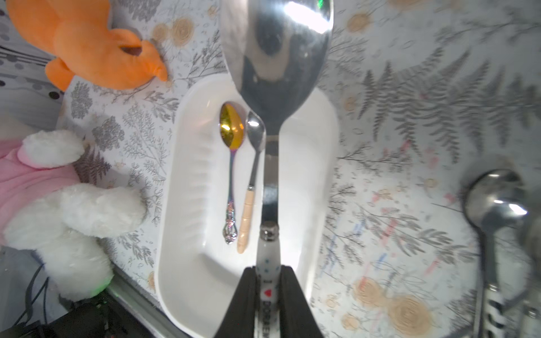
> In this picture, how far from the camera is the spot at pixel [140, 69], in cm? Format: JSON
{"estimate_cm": 26.5}
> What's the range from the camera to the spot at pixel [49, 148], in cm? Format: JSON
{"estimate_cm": 25.8}
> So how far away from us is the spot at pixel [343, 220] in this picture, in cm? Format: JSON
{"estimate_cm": 21.0}
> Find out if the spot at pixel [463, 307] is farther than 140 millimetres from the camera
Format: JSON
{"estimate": true}
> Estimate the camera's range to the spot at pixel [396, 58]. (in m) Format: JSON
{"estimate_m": 0.193}
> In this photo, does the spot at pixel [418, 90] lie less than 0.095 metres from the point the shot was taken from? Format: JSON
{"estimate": false}
